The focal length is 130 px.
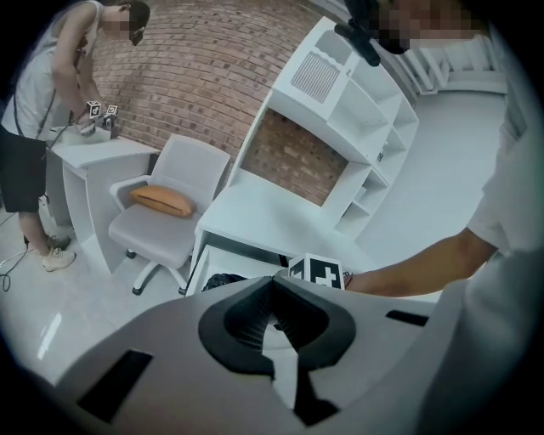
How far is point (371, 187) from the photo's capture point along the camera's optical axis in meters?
0.84

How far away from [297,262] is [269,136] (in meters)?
0.83

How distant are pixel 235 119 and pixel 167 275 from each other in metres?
1.18

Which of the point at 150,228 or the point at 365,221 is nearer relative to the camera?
the point at 150,228

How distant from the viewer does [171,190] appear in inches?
25.26

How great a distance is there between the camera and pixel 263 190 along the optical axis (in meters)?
0.81

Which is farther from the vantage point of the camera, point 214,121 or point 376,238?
point 376,238

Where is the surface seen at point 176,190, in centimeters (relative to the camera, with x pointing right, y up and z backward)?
(-59.8, 15.9, -70.4)

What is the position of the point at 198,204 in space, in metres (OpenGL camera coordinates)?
(-0.462, 0.074, -0.761)

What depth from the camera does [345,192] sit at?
78.4 cm

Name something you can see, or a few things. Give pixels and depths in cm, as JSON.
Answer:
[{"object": "orange cushion", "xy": [161, 201], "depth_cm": 57.9}, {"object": "drawer", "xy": [205, 260], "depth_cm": 34.8}, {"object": "umbrella", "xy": [223, 279], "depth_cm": 20.5}, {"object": "white desk", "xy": [263, 216], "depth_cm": 49.7}, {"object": "white chair", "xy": [165, 222], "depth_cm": 58.3}]

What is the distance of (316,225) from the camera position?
0.72 metres

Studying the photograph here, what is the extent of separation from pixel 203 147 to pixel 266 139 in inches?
16.04

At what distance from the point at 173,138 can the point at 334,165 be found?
1.16 meters

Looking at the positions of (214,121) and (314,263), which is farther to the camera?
(214,121)

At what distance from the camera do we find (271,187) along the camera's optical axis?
2.730 feet

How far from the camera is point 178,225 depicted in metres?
0.62

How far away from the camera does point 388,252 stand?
2.142ft
